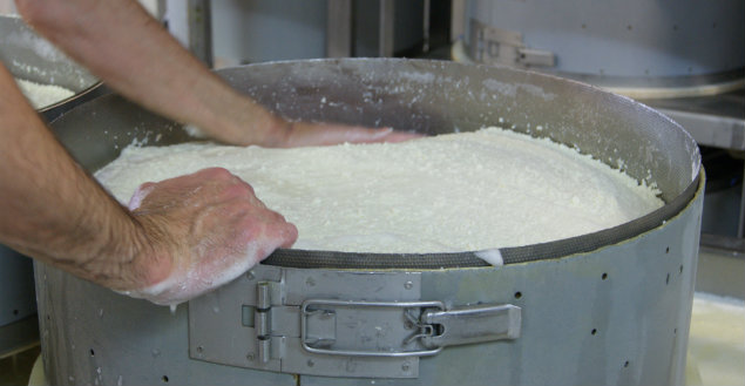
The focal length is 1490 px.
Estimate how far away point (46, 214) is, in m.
0.88
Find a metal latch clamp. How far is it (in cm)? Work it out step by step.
Pixel: (427, 323)
Edges: (300, 327), (519, 323)
Span in the image = √((519 - 300)² + (327 - 323)²) = 219 px
True span ≈ 13.5 cm
Depth = focal length × true span / span in the image = 1490 × 13.5 / 219 = 91.8 cm
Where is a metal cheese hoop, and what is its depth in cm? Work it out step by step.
Pixel: (434, 115)
Edges: (59, 120), (697, 153)
Span in the image = √((697 - 59)² + (153 - 120)²) = 639 px
True span ≈ 56.6 cm
Depth = focal length × true span / span in the image = 1490 × 56.6 / 639 = 132.0 cm
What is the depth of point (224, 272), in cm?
92.6
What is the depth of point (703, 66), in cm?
169.6
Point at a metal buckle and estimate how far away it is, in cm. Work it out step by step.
Pixel: (363, 304)
Edges: (300, 324), (433, 330)
Span in the image = √((433 - 300)² + (330 - 324)²) = 133 px
True span ≈ 8.2 cm
Depth = focal length × true span / span in the image = 1490 × 8.2 / 133 = 91.9 cm
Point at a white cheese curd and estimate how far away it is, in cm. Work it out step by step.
Pixel: (414, 189)
Edges: (95, 175), (658, 203)
Span in the image = √((658 - 95)² + (203 - 175)²) = 564 px
True span ≈ 44.8 cm
Depth = focal length × true span / span in the image = 1490 × 44.8 / 564 = 118.4 cm
